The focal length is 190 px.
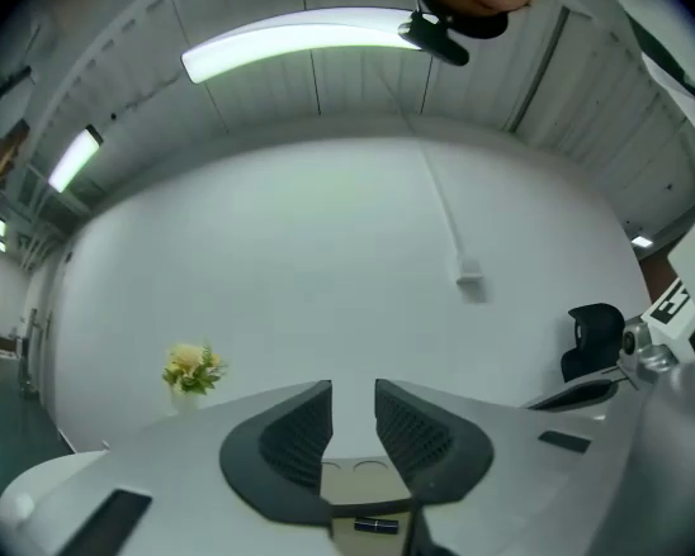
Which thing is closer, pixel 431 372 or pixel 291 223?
pixel 431 372

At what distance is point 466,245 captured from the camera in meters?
0.643

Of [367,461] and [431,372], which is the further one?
[431,372]

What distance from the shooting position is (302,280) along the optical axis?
627mm

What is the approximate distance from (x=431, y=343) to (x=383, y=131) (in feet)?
3.856

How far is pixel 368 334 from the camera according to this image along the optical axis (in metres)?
0.542

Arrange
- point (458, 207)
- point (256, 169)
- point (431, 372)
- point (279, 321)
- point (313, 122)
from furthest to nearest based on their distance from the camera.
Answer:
point (313, 122), point (256, 169), point (458, 207), point (279, 321), point (431, 372)

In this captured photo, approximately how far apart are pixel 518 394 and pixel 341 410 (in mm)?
566

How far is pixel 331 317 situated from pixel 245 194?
0.732m

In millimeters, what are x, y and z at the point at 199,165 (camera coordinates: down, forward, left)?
(-782, 1026, 1003)

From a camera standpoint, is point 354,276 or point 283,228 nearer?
point 354,276

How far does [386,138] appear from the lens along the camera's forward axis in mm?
944

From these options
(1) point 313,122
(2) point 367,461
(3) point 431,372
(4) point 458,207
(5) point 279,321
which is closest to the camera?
(2) point 367,461

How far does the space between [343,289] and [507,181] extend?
3.475 ft

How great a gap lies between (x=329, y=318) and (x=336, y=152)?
2.776 feet

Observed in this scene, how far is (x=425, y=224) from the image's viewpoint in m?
0.687

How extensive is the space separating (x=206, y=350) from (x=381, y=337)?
45.5cm

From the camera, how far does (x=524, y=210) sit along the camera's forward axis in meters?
0.706

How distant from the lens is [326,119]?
3.560 feet

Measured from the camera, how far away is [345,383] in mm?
491

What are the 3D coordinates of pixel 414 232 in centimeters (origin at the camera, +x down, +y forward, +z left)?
(-17.1, 67.5, -24.4)

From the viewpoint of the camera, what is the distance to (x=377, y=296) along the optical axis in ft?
1.925

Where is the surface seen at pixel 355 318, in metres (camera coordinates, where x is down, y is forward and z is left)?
(0.122, 0.564, -0.025)
